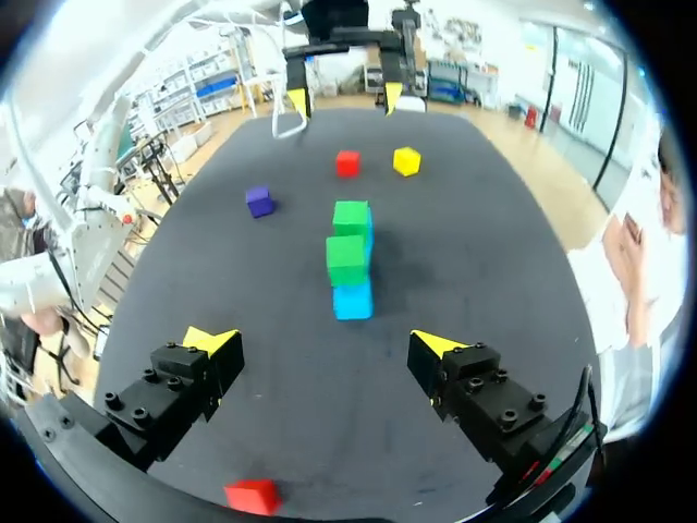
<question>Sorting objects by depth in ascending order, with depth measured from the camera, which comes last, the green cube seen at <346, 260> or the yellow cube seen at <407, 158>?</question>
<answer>the yellow cube</answer>
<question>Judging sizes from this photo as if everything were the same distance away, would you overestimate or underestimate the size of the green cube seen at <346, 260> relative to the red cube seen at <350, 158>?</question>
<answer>overestimate</answer>
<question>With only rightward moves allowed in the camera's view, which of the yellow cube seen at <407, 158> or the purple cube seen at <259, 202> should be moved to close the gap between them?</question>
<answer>the purple cube</answer>
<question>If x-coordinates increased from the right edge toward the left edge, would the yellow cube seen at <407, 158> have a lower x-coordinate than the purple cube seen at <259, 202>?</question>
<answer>yes</answer>
